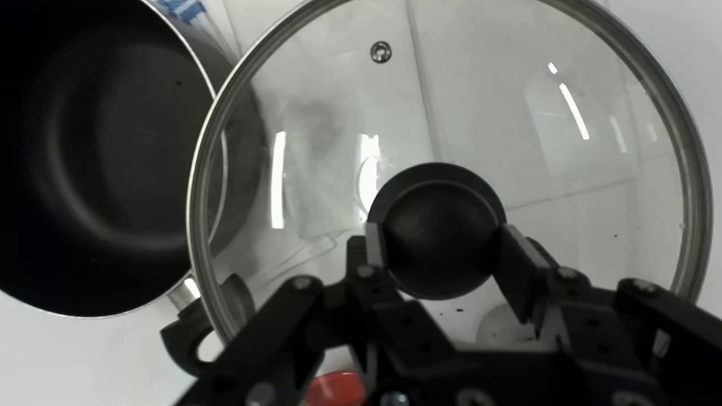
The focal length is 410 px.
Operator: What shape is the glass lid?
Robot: Round, like a disc
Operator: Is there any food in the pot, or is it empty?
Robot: The part of the pot that can be seen looks empty.
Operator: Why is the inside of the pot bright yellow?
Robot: The inside of the pot isn't yellow; it's black.
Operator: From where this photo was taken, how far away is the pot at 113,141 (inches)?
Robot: 15.7 inches
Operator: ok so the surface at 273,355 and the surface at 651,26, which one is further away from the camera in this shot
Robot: The surface at 651,26
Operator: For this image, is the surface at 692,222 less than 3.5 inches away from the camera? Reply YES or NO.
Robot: NO
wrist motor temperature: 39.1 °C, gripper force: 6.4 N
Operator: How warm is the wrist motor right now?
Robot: 39.1 °C
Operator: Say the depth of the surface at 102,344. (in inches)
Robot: 17.6 inches
